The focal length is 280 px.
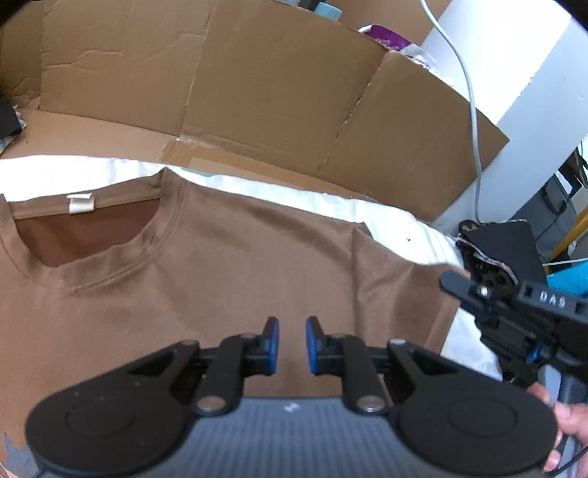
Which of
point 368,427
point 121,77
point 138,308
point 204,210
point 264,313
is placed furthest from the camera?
point 121,77

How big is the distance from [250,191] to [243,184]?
1.5 centimetres

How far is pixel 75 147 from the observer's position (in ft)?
0.791

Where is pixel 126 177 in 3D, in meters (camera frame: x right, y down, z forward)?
(-0.163, -0.078, 0.221)

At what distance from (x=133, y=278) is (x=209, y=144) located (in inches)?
9.25

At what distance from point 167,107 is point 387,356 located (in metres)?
0.379

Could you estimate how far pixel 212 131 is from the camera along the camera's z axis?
329 mm

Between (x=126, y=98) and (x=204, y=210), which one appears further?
(x=126, y=98)

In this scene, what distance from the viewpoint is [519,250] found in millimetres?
284

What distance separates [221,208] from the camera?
9.16 inches

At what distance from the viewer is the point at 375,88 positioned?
0.274 metres

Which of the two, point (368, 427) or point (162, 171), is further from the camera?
point (162, 171)

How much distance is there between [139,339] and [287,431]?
0.141 meters

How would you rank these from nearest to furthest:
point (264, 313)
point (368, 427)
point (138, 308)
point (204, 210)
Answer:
point (368, 427)
point (138, 308)
point (264, 313)
point (204, 210)

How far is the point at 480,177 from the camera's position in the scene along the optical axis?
330 millimetres

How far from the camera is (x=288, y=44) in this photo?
0.795ft

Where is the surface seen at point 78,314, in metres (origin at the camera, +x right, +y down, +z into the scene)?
(-0.146, 0.039, 0.137)

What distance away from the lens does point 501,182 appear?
1.174 ft

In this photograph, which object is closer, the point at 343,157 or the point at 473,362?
the point at 473,362

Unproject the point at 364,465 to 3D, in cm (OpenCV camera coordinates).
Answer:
(1.3, 3.9, 3.8)

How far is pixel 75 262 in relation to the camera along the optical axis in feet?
0.498

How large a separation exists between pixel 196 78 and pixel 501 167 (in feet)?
1.583

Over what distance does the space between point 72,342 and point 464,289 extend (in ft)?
0.862
